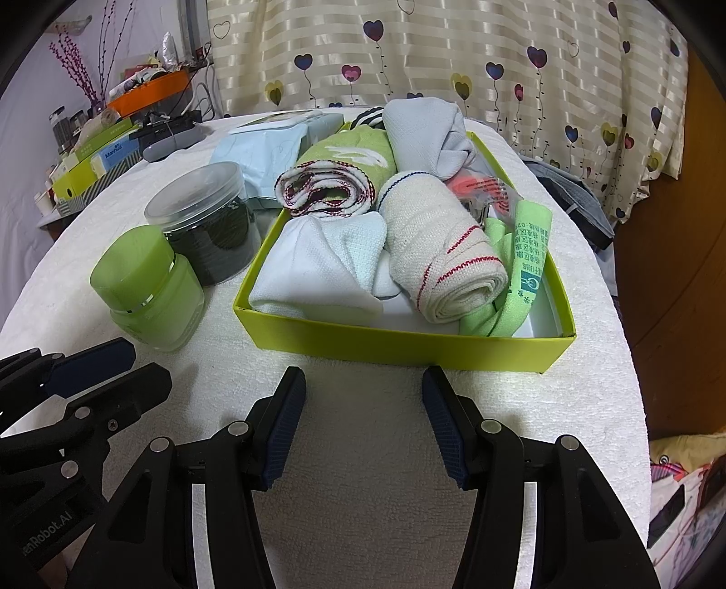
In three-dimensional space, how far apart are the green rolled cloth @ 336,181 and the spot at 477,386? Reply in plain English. Measured point to point, the green rolled cloth @ 336,181 and the spot at 477,386 are 4.5 inches apart.
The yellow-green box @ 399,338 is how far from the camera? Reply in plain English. In this image, the depth of the yellow-green box @ 399,338 is roughly 4.1 inches.
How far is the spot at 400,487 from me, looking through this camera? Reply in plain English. From the lens, the spot at 400,487 is about 3.6 inches away.
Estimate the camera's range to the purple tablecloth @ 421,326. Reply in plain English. I can't spot any purple tablecloth.
